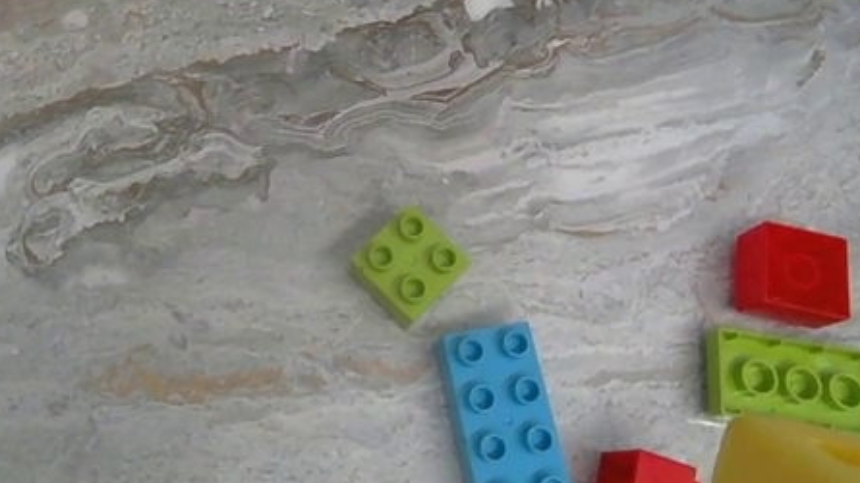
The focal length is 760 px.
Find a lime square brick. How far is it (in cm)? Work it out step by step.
Position in the image: (412, 263)
Endpoints: (377, 233), (441, 297)
Span in the image = sqrt((441 - 377)^2 + (297 - 233)^2) = 91 px
Real span ≈ 3.2 cm
Depth = focal length * real span / span in the image = 760 * 3.2 / 91 = 26.7 cm
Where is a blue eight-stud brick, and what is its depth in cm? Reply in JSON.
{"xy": [501, 424], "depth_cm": 25.5}
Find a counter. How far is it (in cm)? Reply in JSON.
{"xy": [281, 0], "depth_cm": 33.5}
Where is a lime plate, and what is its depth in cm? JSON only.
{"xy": [799, 379], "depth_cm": 27.6}
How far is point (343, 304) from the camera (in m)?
0.287
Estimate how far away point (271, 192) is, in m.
0.302
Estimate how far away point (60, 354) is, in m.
0.275
